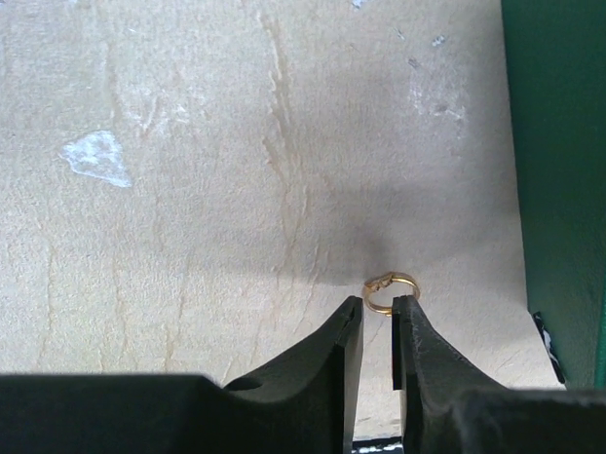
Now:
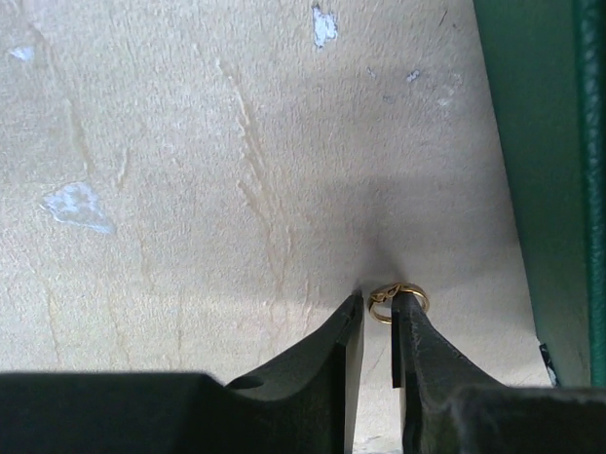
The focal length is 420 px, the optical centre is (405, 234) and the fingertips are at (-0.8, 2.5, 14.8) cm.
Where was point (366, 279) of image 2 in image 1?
[373, 246]
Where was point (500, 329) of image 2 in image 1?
[494, 302]
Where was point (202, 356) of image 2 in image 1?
[201, 326]
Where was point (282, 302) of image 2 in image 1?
[289, 268]
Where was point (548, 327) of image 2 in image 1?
[543, 300]
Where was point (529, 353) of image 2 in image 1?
[520, 327]
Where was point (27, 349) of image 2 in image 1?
[18, 315]
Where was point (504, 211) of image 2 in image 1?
[508, 179]
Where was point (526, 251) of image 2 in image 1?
[526, 222]
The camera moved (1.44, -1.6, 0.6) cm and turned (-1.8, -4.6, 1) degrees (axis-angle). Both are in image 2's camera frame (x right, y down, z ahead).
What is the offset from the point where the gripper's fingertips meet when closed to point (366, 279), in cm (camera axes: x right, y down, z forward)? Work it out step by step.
Same point in image 1: (373, 246)
Lens distortion: small
With the camera's turn undone = (373, 246) rotated by (1.8, 4.6, -1) degrees = (407, 233)
Shift in y = 233 - 279 = -46 px
Pixels from centre = 233 - 234 = -1 px
Depth = (focal length × move down - pixels from centre × move ahead) / shift = (420 × (-1.6) - (-1) × 0.6) / (-46) = (-672 - (-0.6)) / (-46) = -671.4 / (-46) = 14.6 cm
Right of the camera = (x - centre x) × depth / focal length = (366 - 405) × 14.6 / 420 = -1.4 cm
Down from the camera = (y - centre y) × depth / focal length = (279 - 234) × 14.6 / 420 = 1.6 cm
Offset = (right, down, depth) - fingertips = (-1.4, 1.6, 14.6) - (-0.8, 2.5, 14.8) = (-0.6, -0.9, -0.2) cm
Would closing now pinch that exact spot? maybe
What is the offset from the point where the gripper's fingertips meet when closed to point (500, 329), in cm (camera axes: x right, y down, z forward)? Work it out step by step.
Same point in image 1: (494, 302)
Lens distortion: small
With the camera's turn undone = (494, 302) rotated by (1.8, 4.6, -1) degrees = (531, 288)
Shift in y = 288 - 329 = -41 px
Pixels from centre = 288 - 234 = 54 px
Depth = (focal length × move down - pixels from centre × move ahead) / shift = (420 × (-1.6) - 54 × 0.6) / (-41) = (-672 - 32.4) / (-41) = -704.4 / (-41) = 17.2 cm
Right of the camera = (x - centre x) × depth / focal length = (500 - 405) × 17.2 / 420 = 3.9 cm
Down from the camera = (y - centre y) × depth / focal length = (329 - 234) × 17.2 / 420 = 3.9 cm
Offset = (right, down, depth) - fingertips = (3.9, 3.9, 17.2) - (-0.8, 2.5, 14.8) = (4.7, 1.4, 2.4) cm
Would closing now pinch that exact spot? no
